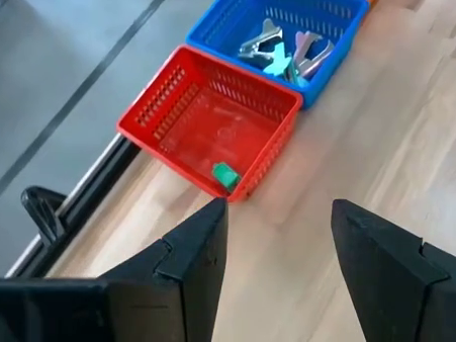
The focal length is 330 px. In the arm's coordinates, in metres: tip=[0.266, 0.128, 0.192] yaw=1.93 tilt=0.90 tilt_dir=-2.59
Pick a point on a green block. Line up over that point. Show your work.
Green block: at (224, 175)
Going straight down, the gripper lands at: (319, 297)
Offset right in the image: about -0.074 m
Offset up in the image: about 0.106 m
Image right, in the arm's axes = (cos(yaw), sin(yaw)) = (cos(1.93), sin(1.93)) = (-0.352, 0.936)
Image up, in the arm's axes = (-sin(yaw), cos(yaw)) = (-0.936, -0.352)
Move = offset right * image right + offset up * image up = -0.074 * (-0.352, 0.936) + 0.106 * (-0.936, -0.352) = (-0.073, -0.107) m
Goal = tip + move = (0.266, 0.128) + (-0.073, -0.107) = (0.193, 0.021) m
Distance to move = sqrt((-0.073)^2 + (-0.107)^2) = 0.130 m
Lined up already (within 0.02 m)? 0.130 >= 0.02, so no
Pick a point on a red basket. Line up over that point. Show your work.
Red basket: at (211, 134)
Going straight down, the gripper lands at: (319, 297)
Offset right in the image: about -0.096 m
Offset up in the image: about 0.165 m
Image right, in the arm's axes = (cos(yaw), sin(yaw)) = (cos(1.93), sin(1.93)) = (-0.352, 0.936)
Image up, in the arm's axes = (-sin(yaw), cos(yaw)) = (-0.936, -0.352)
Move = offset right * image right + offset up * image up = -0.096 * (-0.352, 0.936) + 0.165 * (-0.936, -0.352) = (-0.121, -0.148) m
Goal = tip + move = (0.266, 0.128) + (-0.121, -0.148) = (0.145, -0.020) m
Distance to move = sqrt((-0.121)^2 + (-0.148)^2) = 0.191 m
Lined up already (within 0.02 m)? 0.191 >= 0.02, so no
